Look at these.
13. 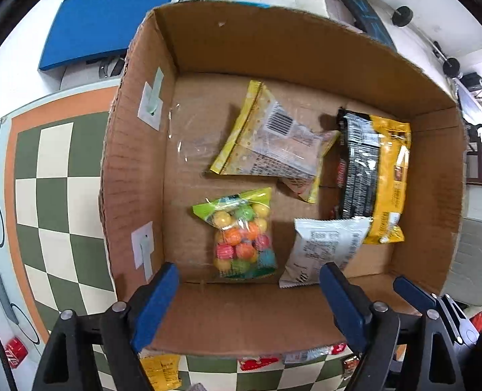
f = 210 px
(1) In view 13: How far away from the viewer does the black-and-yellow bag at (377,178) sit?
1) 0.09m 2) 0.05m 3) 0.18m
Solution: 3
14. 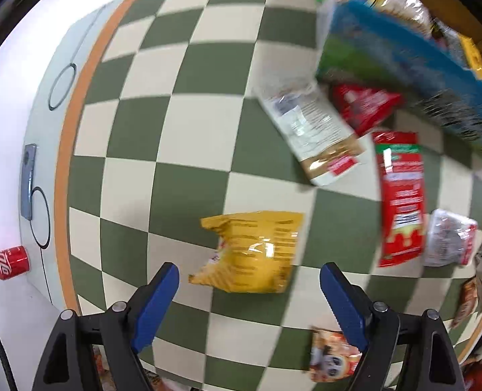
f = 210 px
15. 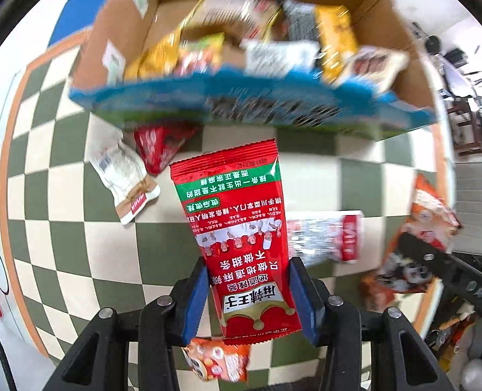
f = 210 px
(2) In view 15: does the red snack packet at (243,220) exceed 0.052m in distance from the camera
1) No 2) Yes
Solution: 2
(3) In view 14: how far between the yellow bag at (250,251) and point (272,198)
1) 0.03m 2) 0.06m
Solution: 2
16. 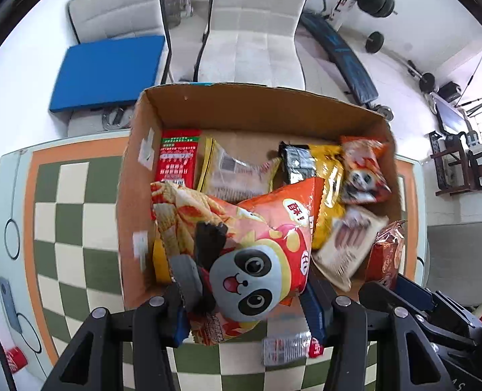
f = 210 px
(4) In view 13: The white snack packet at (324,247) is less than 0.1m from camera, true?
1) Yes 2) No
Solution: 2
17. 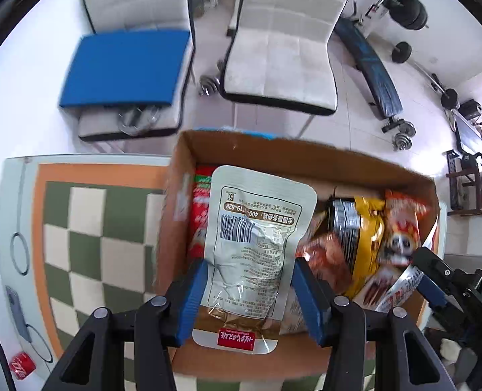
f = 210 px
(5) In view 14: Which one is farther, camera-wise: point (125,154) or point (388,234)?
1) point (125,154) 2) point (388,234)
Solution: 1
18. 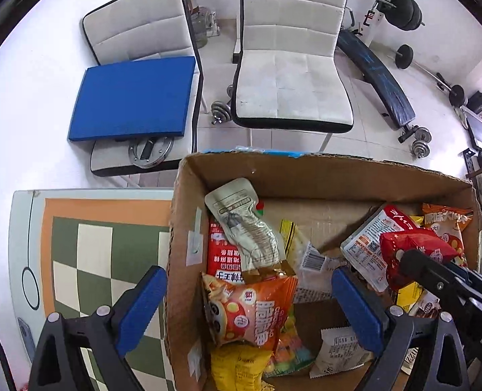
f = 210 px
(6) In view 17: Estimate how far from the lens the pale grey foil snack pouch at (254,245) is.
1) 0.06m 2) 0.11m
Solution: 2
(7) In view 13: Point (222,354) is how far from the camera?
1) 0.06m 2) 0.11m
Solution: 2
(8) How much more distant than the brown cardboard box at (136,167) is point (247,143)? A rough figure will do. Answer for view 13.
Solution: 0.03m.
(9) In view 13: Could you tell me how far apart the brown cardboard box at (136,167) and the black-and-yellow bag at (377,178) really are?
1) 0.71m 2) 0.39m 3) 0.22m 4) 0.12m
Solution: 3
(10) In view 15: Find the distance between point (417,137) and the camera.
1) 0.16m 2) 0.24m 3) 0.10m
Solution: 2
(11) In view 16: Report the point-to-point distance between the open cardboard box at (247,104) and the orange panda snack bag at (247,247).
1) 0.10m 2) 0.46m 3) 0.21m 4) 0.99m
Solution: 3
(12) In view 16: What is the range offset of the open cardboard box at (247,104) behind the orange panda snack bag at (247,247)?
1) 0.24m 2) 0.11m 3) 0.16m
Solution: 3
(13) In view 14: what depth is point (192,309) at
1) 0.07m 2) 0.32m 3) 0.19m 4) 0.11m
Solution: 3
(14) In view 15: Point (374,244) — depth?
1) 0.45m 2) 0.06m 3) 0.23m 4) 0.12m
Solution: 3
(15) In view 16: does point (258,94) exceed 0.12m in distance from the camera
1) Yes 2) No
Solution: 1
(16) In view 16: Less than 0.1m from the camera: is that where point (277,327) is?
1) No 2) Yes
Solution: 1
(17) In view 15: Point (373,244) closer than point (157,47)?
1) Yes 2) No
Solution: 2
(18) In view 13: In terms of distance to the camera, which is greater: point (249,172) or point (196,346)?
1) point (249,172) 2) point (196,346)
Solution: 1
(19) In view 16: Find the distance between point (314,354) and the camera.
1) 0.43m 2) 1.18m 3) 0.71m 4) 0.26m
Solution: 4
